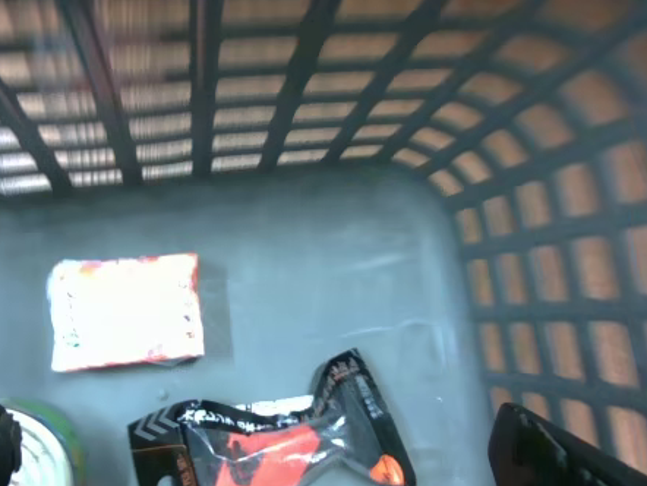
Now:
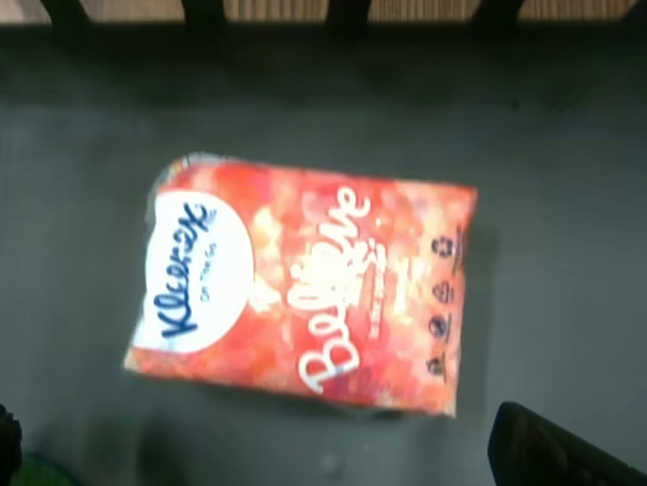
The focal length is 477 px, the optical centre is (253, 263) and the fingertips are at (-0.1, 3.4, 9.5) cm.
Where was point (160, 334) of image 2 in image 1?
[67, 351]
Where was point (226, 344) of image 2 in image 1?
[97, 348]
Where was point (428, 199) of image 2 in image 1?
[174, 265]
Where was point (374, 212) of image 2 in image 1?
[151, 275]
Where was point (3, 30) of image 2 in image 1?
out of view
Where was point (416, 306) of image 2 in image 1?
[177, 312]
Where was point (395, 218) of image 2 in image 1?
[161, 276]
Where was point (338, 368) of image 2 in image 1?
[148, 346]
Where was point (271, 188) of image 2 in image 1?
[104, 272]
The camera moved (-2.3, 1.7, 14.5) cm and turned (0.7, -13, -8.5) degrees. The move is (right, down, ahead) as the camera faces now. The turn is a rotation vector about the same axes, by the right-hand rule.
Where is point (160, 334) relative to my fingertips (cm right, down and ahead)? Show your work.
In image 1: (67, 351)
Lens distortion: small, but there's too little parallax to triangulate reliably
Depth ≈ 10.3 cm
Right of the camera = (x - centre x) × depth / focal length = (160 - 253) × 10.3 / 477 = -2.0 cm
Down from the camera = (y - centre y) × depth / focal length = (334 - 263) × 10.3 / 477 = 1.5 cm
Offset = (right, down, depth) - fingertips = (-2.0, 1.5, 10.3) - (-0.1, 3.4, 9.5) = (-1.9, -1.9, 0.8) cm
Would the fingertips close on that exact spot? maybe
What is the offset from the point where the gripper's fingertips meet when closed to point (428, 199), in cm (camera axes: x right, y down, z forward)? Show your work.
In image 1: (174, 265)
Lens distortion: small
Without the rotation = (174, 265) rotated by (-0.7, 13, 8.5) degrees = (283, 267)
Disparity in x = 283 - 428 = -145 px
Pixels from centre = 283 - 253 = 30 px
Depth = (focal length × move right - pixels from centre × move ahead) / disparity = (477 × (-2.3) - 30 × 14.5) / (-145) = (-1097.1 - 435) / (-145) = -1532.1 / (-145) = 10.6 cm
Right of the camera = (x - centre x) × depth / focal length = (428 - 253) × 10.6 / 477 = 3.9 cm
Down from the camera = (y - centre y) × depth / focal length = (199 - 263) × 10.6 / 477 = -1.4 cm
Offset = (right, down, depth) - fingertips = (3.9, -1.4, 10.6) - (-0.1, 3.4, 9.5) = (4.0, -4.8, 1.1) cm
Would the fingertips close on that exact spot? no
